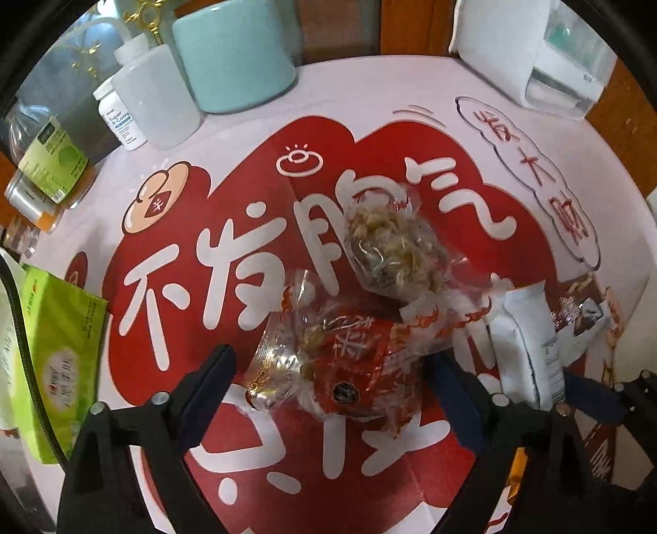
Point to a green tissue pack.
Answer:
(58, 353)

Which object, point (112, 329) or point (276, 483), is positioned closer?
point (276, 483)

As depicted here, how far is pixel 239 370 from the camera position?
118 mm

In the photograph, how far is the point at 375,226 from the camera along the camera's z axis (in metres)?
0.111

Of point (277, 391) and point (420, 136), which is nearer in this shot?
point (277, 391)

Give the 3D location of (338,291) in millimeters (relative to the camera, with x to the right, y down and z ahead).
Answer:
(6, 6, 129)

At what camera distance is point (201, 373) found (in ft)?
0.273

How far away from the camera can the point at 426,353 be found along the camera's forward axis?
0.095 metres

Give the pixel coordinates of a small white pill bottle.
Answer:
(121, 121)

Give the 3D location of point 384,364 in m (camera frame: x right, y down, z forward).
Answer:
(0.021, 0.031, 0.086)

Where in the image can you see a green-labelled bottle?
(49, 160)

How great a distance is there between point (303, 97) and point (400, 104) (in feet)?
0.304

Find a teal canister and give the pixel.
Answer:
(234, 58)

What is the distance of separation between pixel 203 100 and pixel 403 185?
20.7 centimetres

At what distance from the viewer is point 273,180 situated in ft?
0.524

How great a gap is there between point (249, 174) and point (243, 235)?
0.171 feet

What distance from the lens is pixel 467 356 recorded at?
0.368 ft

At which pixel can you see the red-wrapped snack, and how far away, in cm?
(349, 370), 8.6 cm

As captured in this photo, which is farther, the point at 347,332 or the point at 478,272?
the point at 478,272

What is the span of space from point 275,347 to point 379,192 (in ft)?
0.361

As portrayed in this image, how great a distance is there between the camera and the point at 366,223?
114 millimetres

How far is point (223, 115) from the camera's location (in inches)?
7.93

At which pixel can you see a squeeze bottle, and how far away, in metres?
[154, 103], 0.147 metres
